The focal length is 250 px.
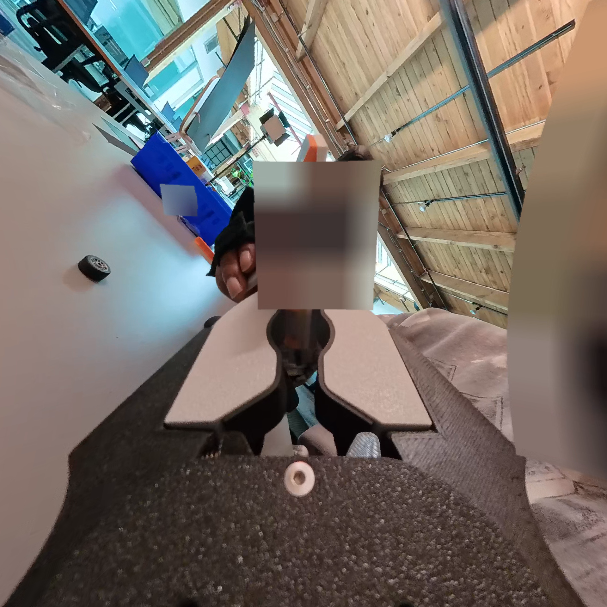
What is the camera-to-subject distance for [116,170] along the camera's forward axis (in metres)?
0.476

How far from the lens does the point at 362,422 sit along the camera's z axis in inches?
2.53

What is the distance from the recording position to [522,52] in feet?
6.650

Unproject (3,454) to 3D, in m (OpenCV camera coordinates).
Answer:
(-0.118, 0.060, 0.100)

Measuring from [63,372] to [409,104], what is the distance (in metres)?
4.436

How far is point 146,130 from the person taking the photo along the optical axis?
3.828 meters

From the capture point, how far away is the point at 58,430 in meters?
0.122

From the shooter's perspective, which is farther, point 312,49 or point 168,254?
point 312,49

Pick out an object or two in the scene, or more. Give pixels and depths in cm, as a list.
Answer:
- loose wheel [94, 268]: 20.8 cm

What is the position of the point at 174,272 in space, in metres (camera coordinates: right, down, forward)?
(-0.188, -0.044, 0.371)

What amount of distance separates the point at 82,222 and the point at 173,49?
577.5 cm

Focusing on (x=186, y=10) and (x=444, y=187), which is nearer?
(x=444, y=187)

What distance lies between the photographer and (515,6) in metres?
1.922

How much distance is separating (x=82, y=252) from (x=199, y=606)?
0.276 m

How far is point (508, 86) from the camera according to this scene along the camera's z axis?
230.5 cm

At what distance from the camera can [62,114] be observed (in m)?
0.428

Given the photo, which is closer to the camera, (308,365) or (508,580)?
(508,580)
